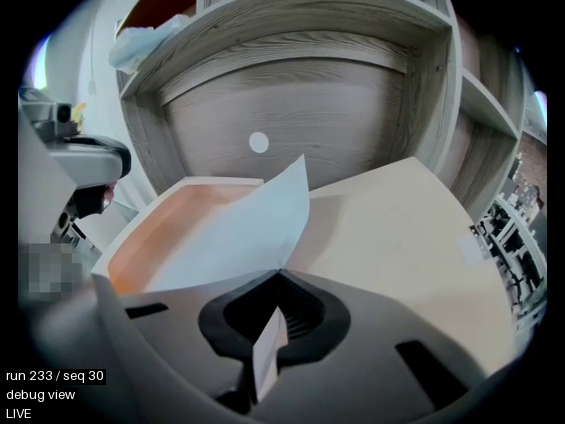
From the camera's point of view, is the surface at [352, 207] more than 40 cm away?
No.

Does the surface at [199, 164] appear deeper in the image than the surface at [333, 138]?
Yes.

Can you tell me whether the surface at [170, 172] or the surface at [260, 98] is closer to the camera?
The surface at [260, 98].

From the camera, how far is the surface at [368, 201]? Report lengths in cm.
14.4 cm.

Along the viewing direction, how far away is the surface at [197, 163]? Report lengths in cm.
34.5 cm.

